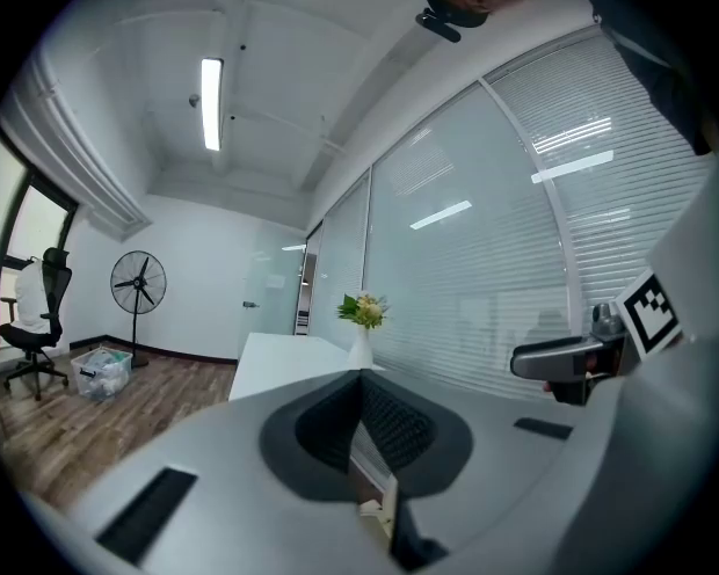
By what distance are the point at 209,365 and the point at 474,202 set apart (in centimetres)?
322.1

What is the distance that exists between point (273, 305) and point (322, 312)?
4.067 feet

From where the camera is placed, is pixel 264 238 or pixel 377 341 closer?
pixel 377 341

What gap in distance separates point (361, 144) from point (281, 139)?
1.26m

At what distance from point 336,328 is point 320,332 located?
35.6 cm

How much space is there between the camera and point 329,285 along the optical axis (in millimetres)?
1688

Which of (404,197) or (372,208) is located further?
(372,208)

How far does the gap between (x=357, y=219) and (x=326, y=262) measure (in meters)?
0.63

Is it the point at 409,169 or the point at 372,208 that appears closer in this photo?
the point at 409,169

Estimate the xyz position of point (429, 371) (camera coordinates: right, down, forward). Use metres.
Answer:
(0.304, 0.364, 0.684)

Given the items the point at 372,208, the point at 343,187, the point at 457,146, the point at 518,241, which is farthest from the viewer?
the point at 343,187

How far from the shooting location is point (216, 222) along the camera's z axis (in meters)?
2.13

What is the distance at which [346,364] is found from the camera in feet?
2.43

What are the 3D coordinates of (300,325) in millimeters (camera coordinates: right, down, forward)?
(-917, 592, 2625)

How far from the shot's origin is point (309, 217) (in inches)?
118.96

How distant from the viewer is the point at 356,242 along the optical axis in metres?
1.41

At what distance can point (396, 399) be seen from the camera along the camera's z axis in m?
0.07

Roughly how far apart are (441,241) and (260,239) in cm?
267.5

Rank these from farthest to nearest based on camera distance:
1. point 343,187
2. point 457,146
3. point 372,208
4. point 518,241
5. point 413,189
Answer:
point 343,187 > point 372,208 > point 413,189 > point 457,146 > point 518,241

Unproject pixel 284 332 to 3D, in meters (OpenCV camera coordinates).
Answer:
(-1.166, 0.698, 2.557)

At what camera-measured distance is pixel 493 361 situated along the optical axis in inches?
19.22

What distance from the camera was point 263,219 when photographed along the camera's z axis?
8.391ft

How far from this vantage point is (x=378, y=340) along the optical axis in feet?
3.24
